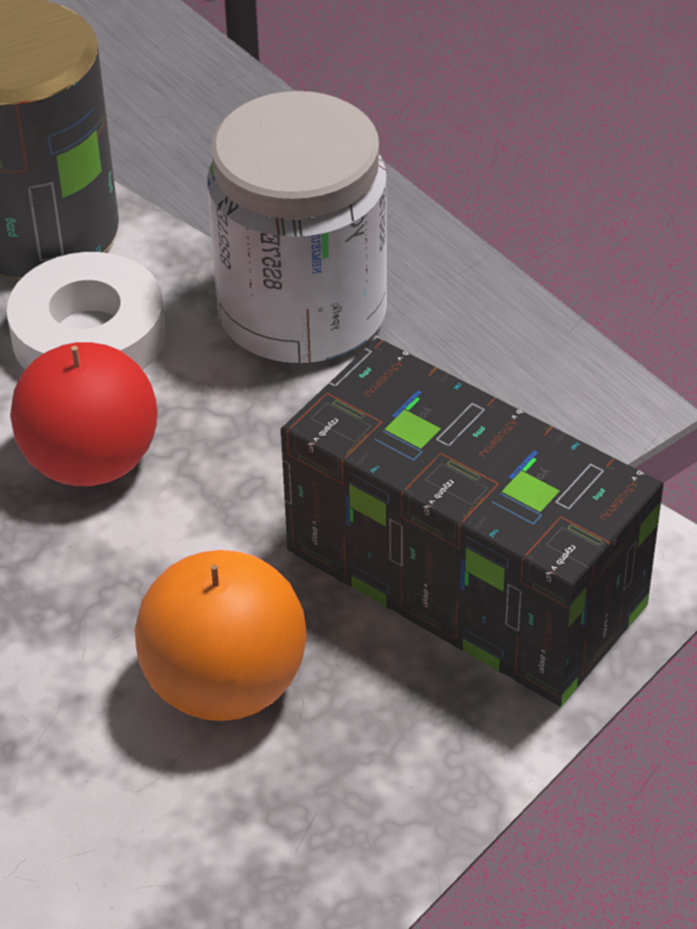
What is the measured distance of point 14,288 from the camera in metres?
0.996

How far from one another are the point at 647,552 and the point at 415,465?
9.7 centimetres

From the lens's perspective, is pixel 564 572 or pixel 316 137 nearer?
pixel 564 572

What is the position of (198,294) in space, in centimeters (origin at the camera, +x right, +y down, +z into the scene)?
(-6.9, -7.8, 101.9)

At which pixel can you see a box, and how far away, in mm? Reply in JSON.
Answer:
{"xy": [470, 518], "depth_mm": 825}

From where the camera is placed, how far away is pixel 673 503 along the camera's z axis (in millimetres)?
1892

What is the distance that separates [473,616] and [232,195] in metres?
0.209

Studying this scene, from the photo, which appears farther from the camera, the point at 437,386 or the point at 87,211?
the point at 87,211

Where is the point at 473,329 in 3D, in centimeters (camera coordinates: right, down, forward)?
(5.6, -6.1, 100.4)

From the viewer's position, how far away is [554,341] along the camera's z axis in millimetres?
998

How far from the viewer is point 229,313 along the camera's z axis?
0.980m

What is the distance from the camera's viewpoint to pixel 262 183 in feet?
3.010

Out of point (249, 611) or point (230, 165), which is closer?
point (249, 611)

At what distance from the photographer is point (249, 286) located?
37.57 inches

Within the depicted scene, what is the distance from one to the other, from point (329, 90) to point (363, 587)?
1458mm

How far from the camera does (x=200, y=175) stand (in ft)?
3.545

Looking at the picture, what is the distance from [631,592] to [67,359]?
24.8cm

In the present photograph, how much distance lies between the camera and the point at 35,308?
0.987 metres
